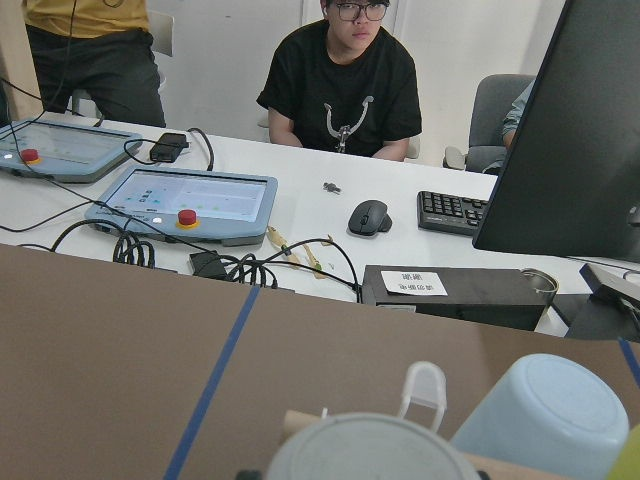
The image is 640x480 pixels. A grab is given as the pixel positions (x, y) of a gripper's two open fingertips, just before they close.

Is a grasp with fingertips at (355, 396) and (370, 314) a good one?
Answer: No

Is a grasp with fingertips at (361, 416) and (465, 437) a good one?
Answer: Yes

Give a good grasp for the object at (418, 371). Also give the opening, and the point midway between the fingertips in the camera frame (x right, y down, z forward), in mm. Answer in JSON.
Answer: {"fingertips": [[370, 414], [453, 426]], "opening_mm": 43, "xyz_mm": [47, 95, 240]}

